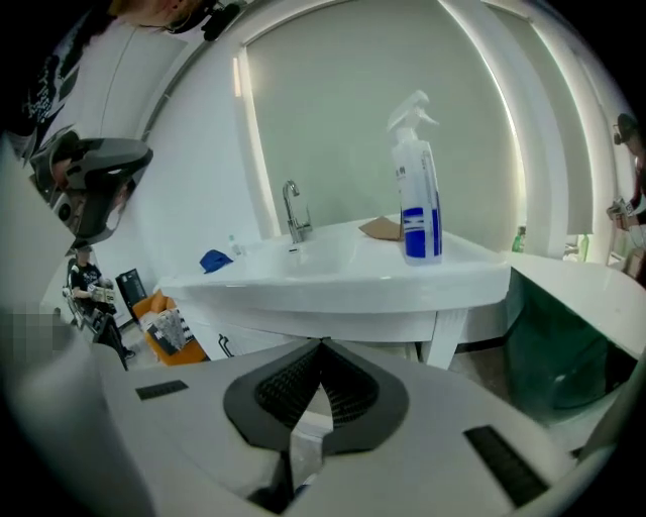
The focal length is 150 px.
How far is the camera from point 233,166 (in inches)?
28.21

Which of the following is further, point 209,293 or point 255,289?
point 209,293

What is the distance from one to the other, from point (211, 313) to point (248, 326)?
0.176 meters

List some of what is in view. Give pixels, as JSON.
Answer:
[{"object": "tap", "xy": [294, 212]}]

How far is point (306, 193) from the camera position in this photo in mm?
825

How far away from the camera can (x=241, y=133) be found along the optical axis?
66.2 centimetres

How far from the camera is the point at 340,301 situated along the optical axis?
0.608 ft

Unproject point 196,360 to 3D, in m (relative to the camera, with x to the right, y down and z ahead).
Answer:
(-0.894, 0.687, 0.766)

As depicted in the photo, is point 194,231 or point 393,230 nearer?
point 393,230

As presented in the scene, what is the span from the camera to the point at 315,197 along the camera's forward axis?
2.686 ft

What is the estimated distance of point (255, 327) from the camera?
0.342 meters

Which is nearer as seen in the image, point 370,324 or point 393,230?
point 370,324

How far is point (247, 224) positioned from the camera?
2.693 feet

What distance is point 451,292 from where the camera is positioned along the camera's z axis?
0.135 m

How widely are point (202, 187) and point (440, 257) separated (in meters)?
1.359

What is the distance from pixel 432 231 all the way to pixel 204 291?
46.3 centimetres

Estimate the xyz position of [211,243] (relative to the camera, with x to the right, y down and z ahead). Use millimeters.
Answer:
(-861, -155, 1008)

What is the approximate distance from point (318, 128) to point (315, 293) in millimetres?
916
